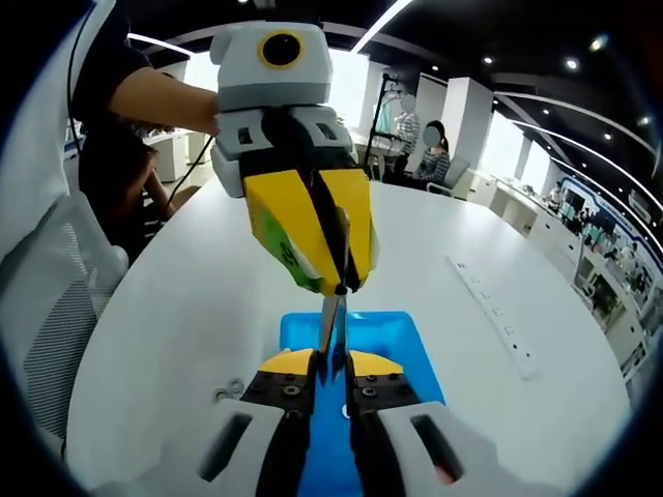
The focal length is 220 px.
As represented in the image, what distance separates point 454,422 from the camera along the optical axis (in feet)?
0.144

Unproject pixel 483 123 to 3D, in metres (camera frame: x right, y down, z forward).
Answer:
(2.881, -2.483, 2.905)

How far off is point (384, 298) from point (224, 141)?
26.1 centimetres

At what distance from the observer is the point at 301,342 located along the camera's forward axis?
0.624ft

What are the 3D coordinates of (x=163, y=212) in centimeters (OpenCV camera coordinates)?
(-61.1, -14.6, 60.6)

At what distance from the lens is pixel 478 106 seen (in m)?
2.692

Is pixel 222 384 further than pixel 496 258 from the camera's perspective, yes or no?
No

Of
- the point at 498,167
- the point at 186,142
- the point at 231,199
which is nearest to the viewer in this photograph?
the point at 231,199

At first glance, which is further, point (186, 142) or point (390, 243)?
point (186, 142)

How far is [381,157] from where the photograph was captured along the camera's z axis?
2110 mm

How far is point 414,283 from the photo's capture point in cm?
32.1

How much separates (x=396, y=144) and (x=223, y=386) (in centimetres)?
237.0

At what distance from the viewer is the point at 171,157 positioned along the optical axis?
2286 mm

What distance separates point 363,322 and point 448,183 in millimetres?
2174

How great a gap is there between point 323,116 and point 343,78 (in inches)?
173.65

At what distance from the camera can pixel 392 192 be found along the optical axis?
0.700 m

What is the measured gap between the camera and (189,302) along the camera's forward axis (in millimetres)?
221
